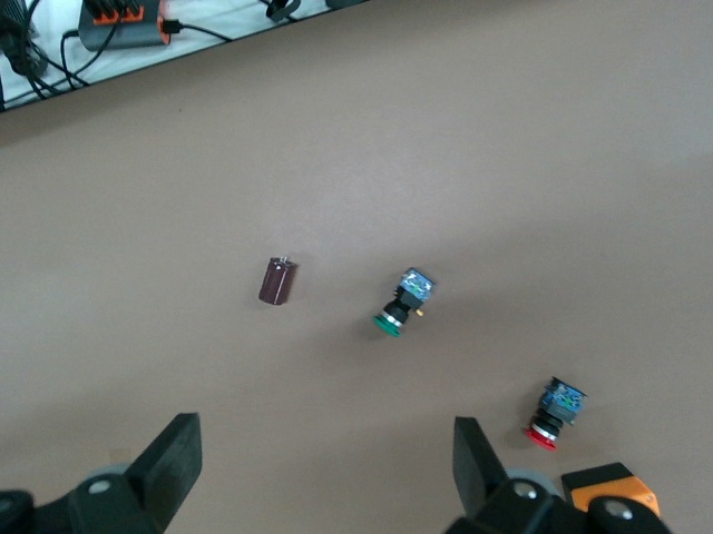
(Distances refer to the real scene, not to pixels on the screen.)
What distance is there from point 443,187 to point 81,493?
0.460 metres

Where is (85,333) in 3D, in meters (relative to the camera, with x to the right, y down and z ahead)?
(-0.351, 0.083, 0.548)

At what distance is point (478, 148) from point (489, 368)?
0.263m

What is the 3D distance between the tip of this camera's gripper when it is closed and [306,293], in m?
0.368

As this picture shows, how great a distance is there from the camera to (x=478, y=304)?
20.30 inches

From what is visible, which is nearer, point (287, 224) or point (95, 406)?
point (287, 224)

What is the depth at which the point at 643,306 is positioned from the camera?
1.656ft

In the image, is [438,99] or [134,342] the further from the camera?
[134,342]

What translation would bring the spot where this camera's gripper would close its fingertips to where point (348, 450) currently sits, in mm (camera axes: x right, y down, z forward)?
(-3, 169, 379)

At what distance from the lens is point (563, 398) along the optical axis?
493 mm

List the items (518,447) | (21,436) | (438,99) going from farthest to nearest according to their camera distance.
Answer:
(21,436)
(518,447)
(438,99)

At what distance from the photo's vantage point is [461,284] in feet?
1.688

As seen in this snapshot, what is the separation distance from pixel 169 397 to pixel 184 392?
21mm

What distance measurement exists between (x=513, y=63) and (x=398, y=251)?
0.251 metres

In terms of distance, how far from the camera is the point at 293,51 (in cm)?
50.0

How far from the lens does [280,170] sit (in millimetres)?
514

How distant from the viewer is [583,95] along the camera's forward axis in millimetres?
486

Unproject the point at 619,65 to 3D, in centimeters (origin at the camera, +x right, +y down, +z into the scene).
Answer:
(29.4, -23.0, 48.1)

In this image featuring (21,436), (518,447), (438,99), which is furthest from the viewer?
(21,436)

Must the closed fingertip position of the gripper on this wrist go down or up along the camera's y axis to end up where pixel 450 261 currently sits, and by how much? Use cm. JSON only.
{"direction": "up", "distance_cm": 6.8}

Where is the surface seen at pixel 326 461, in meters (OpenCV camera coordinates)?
(-0.041, 0.245, 0.545)

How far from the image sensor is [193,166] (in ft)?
1.705

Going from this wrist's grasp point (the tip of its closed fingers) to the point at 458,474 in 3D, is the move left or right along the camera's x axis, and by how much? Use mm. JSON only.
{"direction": "right", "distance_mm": 43}

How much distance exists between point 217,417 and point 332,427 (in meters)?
0.148

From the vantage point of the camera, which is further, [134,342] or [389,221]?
[134,342]

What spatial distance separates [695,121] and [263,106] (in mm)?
495

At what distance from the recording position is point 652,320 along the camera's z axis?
0.506m
